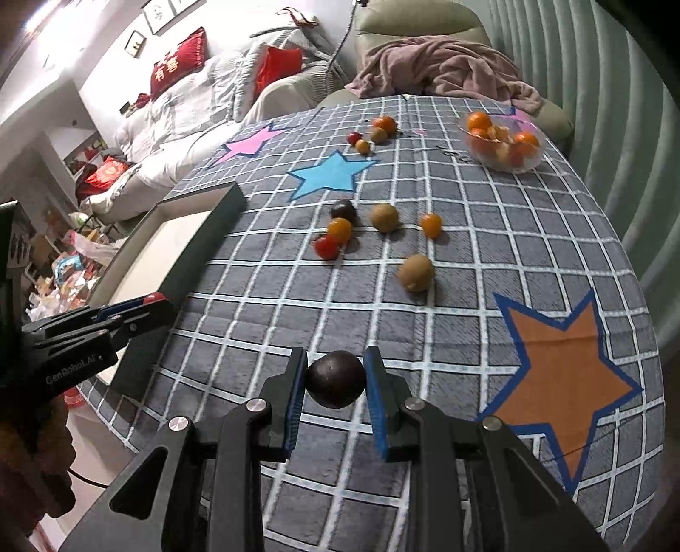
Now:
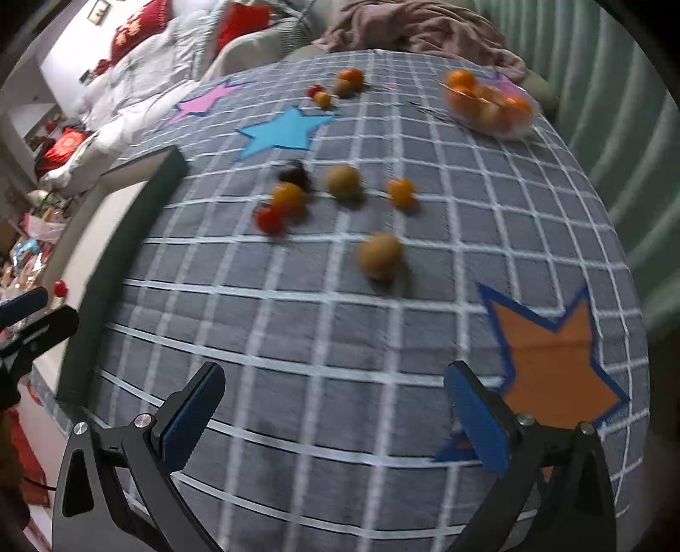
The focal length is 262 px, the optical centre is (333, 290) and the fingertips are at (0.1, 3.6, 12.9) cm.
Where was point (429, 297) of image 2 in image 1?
[456, 305]
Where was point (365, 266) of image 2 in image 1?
[405, 282]
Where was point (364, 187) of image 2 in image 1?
[402, 222]
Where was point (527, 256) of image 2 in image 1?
[537, 270]
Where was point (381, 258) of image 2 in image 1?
[417, 276]
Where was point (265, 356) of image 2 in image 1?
[323, 352]
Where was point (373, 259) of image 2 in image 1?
[411, 277]
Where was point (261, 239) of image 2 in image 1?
[319, 263]
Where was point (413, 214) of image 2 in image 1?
[442, 242]
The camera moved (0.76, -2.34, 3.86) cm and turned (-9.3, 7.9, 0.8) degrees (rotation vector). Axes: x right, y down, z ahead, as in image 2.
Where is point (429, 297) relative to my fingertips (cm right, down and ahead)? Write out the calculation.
In image 1: (456, 305)
Lens distortion: small
Without the rotation = (456, 305) rotated by (9.3, -7.9, -0.8) degrees = (415, 261)
Disparity in y = 261 - 297 = -36 px
Pixels from centre = 261 - 290 = -29 px
Depth = (focal length × move down - pixels from centre × move ahead) / disparity = (262 × (-2.34) - (-29) × 3.86) / (-36) = (-613.08 - (-111.94)) / (-36) = -501.14 / (-36) = 13.9 cm
Right of the camera ≈ 5.3 cm
Down from the camera ≈ 0.4 cm
From the fingertips = (right, down, depth) - fingertips = (5.3, 0.4, 13.9) - (0.1, 3.6, 12.9) = (5.2, -3.2, 1.0) cm
Would closing now pinch that exact spot? no
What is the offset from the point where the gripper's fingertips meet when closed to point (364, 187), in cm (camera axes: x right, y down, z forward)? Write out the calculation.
In image 1: (402, 222)
Lens distortion: too large to triangulate
Estimated depth ≈ 18.8 cm
Right of the camera ≈ 2.3 cm
Down from the camera ≈ -7.8 cm
From the fingertips = (right, down, depth) - fingertips = (2.3, -7.8, 18.8) - (0.1, 3.6, 12.9) = (2.2, -11.4, 5.9) cm
Would closing now pinch that exact spot? no
